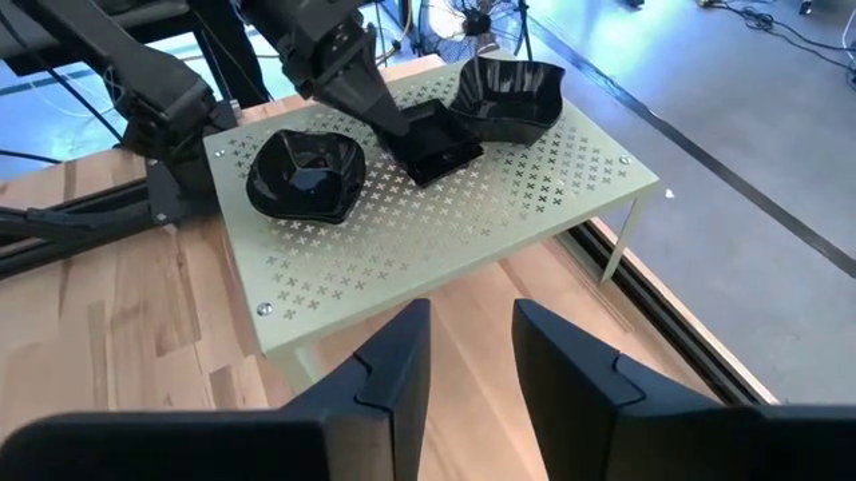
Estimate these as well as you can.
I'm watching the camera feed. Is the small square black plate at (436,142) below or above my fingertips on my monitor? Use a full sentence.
In the image, the small square black plate at (436,142) is above the fingertips.
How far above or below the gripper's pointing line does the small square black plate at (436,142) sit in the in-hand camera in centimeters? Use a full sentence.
In the gripper's frame, the small square black plate at (436,142) sits relative to its pointing line, up or down, at 0.8 cm up.
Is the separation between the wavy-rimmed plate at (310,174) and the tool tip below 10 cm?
no
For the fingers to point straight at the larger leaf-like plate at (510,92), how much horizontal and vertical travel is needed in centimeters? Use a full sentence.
Getting the TCP in line with the larger leaf-like plate at (510,92) takes 5.3 cm to the right and 4.4 cm up.
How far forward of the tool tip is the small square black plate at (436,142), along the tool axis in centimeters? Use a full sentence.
Ignoring sideways offset, the small square black plate at (436,142) is ahead of the fingertips along the gripper's pointing direction by 25.9 cm.
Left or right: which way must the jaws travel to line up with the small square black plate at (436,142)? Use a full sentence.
The small square black plate at (436,142) is positioned to the gripper's left.
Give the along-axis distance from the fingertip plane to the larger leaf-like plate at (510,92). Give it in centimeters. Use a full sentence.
The forward offset of the larger leaf-like plate at (510,92) from the gripper's fingertips along the gripper's axis is 30.8 cm.
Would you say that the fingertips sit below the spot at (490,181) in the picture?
Yes.
